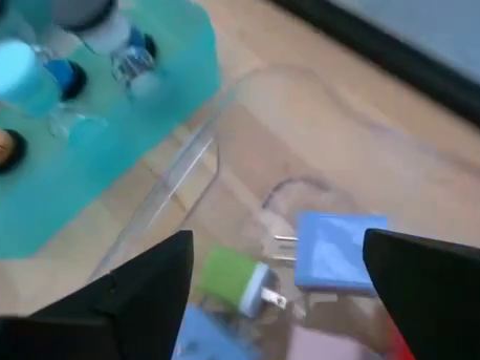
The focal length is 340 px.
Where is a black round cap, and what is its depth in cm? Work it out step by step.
Position in the image: (79, 15)
Edge pixels: (51, 16), (108, 16)
Size in the image = 108 − 51 = 57 px
Real size ≈ 3.8 cm
Distance from the camera = focal length × real size ÷ size in the image = 340 × 3.8 ÷ 57 = 22.7 cm
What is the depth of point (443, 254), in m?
0.074
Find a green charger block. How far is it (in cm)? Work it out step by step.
Position in the image: (235, 276)
Edge pixels: (234, 306), (256, 261)
Size in the image = √((256 − 234)² + (306 − 261)²) = 50 px
Real size ≈ 2.9 cm
Distance from the camera = focal length × real size ÷ size in the image = 340 × 2.9 ÷ 50 = 19.7 cm
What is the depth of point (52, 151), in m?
0.314
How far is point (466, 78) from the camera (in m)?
0.244
